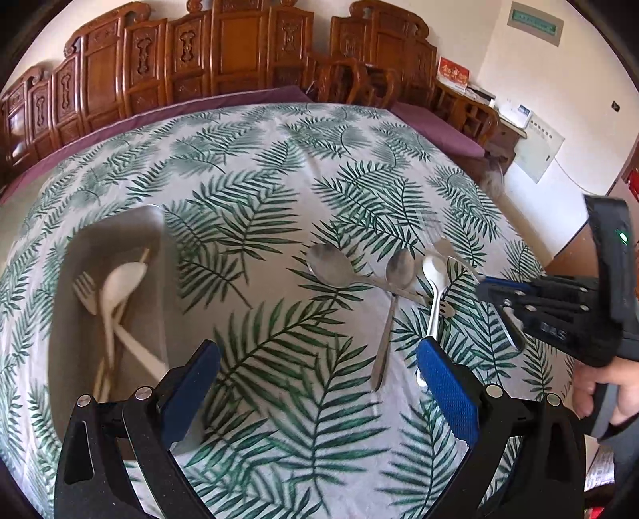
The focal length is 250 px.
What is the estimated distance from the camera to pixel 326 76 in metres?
0.735

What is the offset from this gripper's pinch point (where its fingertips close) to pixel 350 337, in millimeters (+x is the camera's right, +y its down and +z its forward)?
(27, 21, 70)

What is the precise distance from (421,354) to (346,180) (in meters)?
0.281

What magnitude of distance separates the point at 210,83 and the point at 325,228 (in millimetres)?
1102

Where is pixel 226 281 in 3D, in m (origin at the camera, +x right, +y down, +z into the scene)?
(-0.085, 0.009, 0.214)

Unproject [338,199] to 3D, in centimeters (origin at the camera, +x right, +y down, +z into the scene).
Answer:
(2.4, -9.2, 30.2)

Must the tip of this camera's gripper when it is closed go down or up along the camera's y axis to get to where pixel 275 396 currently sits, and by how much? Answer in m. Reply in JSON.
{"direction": "down", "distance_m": 0.058}

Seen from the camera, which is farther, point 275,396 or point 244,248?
point 244,248

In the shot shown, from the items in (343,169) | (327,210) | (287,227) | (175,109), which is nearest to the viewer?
(287,227)

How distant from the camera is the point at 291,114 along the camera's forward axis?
46.1 cm

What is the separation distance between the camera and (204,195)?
0.904ft

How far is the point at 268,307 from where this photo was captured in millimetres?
206

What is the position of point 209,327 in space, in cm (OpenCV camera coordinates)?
(-9.1, 4.6, 18.7)

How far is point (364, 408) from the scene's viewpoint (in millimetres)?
167

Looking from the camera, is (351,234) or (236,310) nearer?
(236,310)

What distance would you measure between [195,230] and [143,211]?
0.068 m

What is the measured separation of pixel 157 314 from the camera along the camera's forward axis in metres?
0.181

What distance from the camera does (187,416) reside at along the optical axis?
0.072 m

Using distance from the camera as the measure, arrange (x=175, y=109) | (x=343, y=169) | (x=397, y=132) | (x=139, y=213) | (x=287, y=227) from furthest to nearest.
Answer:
(x=175, y=109) > (x=397, y=132) > (x=343, y=169) > (x=287, y=227) > (x=139, y=213)

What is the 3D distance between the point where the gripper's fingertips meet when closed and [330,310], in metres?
0.083

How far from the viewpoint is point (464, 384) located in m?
0.072

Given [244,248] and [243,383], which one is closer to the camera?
[243,383]

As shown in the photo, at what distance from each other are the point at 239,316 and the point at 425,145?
541 mm

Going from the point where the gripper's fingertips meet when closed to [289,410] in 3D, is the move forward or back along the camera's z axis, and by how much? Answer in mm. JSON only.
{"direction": "forward", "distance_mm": 30}

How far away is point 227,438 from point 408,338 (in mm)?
173

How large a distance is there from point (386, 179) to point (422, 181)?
72 mm

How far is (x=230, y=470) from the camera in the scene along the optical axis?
0.124 metres
